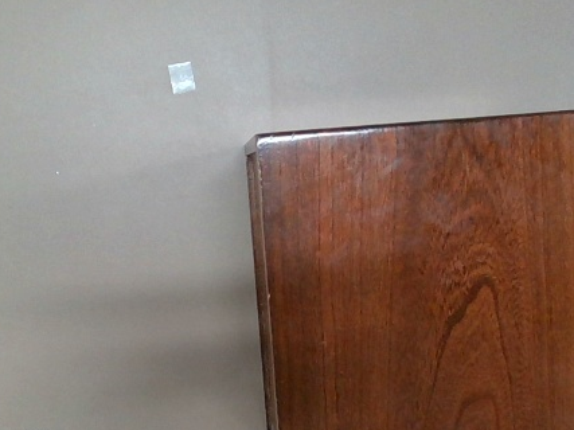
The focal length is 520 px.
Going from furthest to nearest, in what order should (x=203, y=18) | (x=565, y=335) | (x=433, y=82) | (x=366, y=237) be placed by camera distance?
(x=433, y=82) → (x=203, y=18) → (x=565, y=335) → (x=366, y=237)

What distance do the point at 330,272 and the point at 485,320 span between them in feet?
0.399

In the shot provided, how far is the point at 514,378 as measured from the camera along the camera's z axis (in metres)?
0.396

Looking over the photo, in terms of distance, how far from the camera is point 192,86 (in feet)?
1.799

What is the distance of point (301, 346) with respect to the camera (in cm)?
37.3

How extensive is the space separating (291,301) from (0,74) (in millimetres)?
394

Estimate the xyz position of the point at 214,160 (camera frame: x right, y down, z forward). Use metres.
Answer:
(-0.079, -0.058, 0.559)

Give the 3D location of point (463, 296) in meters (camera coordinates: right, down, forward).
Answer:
(0.126, 0.059, 0.385)

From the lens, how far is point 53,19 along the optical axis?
0.524 meters

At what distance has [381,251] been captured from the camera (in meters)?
0.374

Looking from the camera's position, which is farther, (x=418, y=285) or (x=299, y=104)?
(x=299, y=104)

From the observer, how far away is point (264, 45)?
554 mm

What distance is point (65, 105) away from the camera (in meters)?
0.532

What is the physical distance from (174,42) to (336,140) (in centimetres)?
26.7

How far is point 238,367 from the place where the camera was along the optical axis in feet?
1.911

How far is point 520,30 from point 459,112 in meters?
0.105

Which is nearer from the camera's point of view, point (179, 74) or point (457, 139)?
point (457, 139)

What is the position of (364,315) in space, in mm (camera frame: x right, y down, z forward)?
(55, 72, 377)

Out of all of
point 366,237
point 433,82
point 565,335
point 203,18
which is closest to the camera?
point 366,237

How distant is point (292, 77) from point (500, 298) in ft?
1.007

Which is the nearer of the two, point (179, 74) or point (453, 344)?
point (453, 344)

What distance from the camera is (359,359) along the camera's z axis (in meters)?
0.379

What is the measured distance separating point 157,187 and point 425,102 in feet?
0.987
